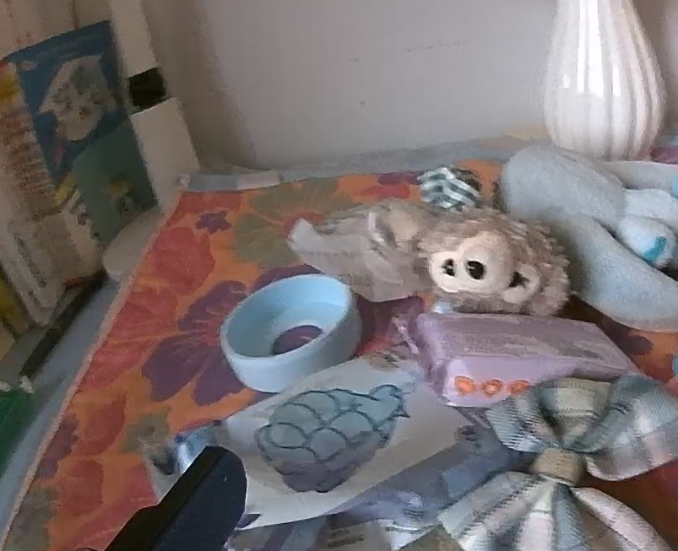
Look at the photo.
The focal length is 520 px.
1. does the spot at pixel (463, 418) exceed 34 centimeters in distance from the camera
No.
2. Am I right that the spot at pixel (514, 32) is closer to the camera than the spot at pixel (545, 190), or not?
No.
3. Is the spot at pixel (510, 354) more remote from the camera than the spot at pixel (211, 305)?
No.
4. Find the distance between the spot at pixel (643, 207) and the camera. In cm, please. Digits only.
21.3
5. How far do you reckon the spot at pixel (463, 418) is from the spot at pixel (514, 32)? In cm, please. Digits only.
36.4
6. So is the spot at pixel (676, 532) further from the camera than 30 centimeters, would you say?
No.
